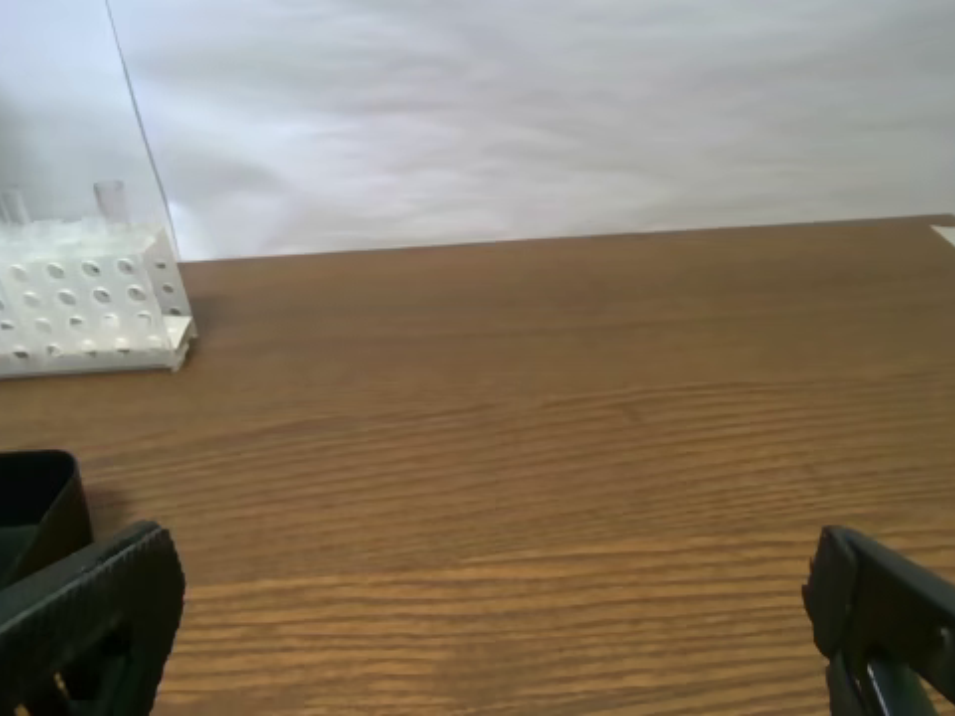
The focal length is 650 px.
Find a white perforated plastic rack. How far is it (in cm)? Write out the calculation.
Pixel: (46, 297)
Edge pixels: (20, 225), (31, 373)
Size in pixels = √((31 - 20)² + (373 - 225)²) = 148 px
Physical size ≈ 10.1 cm
Depth = focal length · physical size / size in pixels = 650 · 10.1 / 148 = 44.4 cm
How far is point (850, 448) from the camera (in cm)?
37.2
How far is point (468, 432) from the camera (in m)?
0.390
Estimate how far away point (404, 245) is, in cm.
62.5
